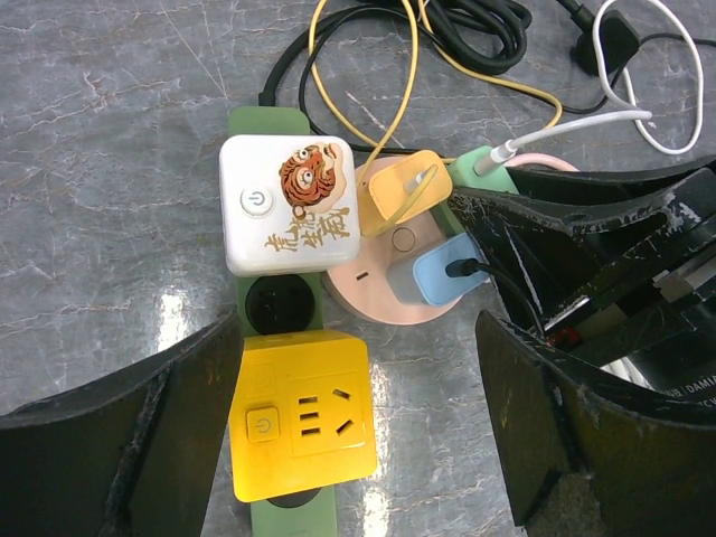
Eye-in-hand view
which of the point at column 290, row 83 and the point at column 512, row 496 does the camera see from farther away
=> The point at column 290, row 83
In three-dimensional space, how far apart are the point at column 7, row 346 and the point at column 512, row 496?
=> 25.5 cm
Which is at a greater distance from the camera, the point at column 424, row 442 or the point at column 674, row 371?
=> The point at column 424, row 442
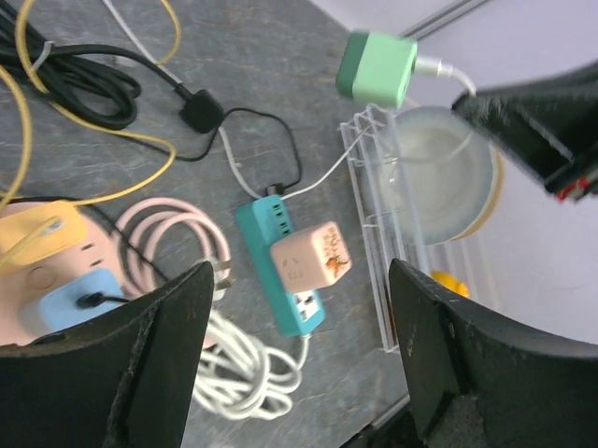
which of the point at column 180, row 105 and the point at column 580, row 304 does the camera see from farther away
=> The point at column 580, row 304
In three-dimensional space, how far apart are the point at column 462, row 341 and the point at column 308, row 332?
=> 35.1 cm
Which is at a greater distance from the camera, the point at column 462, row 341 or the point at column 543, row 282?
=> The point at column 543, row 282
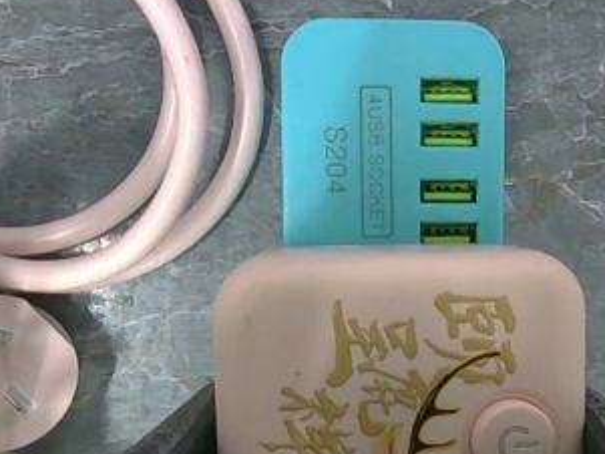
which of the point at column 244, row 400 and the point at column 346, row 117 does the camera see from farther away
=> The point at column 346, row 117
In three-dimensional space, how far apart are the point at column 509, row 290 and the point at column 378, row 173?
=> 6.3 cm
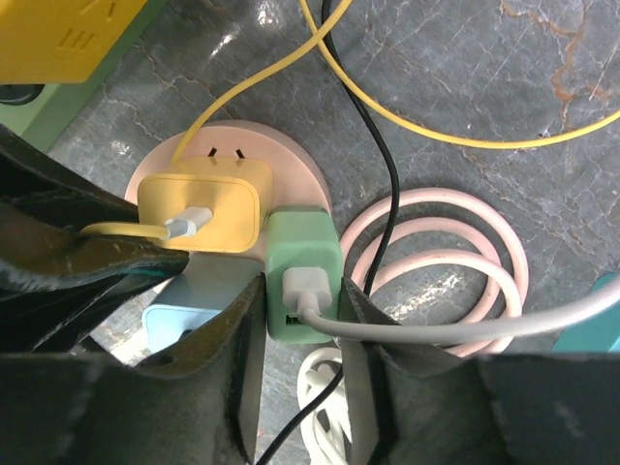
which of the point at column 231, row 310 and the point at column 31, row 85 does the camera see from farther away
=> The point at column 31, row 85
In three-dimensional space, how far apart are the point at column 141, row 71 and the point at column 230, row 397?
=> 16.4 cm
